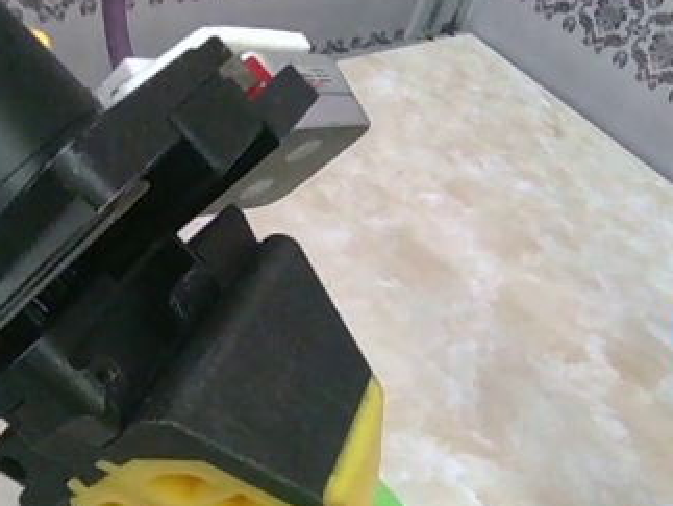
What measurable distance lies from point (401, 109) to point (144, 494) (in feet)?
1.899

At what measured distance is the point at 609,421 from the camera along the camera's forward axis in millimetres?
498

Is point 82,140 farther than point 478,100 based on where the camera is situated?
No

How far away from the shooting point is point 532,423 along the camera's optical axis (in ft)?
1.576

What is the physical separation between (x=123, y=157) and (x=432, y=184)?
1.730 feet

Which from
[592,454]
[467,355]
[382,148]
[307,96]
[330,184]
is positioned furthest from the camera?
[382,148]

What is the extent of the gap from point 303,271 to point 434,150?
506 mm

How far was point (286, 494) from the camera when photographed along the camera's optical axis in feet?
0.452

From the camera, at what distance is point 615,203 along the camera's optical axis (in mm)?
668

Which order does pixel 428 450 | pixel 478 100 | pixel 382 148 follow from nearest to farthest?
pixel 428 450, pixel 382 148, pixel 478 100

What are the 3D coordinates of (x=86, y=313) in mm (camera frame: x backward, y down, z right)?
(-129, 10, -40)

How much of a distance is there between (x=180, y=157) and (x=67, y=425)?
0.151 feet

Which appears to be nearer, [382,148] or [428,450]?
[428,450]

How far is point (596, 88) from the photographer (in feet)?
2.561

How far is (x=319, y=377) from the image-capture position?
15.4 centimetres

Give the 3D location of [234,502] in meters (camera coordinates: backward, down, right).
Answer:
(-0.147, 0.046, -0.019)

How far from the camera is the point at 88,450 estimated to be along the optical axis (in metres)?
0.131

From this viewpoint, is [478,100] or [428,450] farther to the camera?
[478,100]

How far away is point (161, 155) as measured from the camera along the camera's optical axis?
0.385ft

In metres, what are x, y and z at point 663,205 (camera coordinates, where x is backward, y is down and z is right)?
(-0.686, -0.037, 0.255)

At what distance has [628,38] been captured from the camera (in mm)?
748

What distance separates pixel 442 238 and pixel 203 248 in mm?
436

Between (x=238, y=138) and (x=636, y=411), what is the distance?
44.1 cm
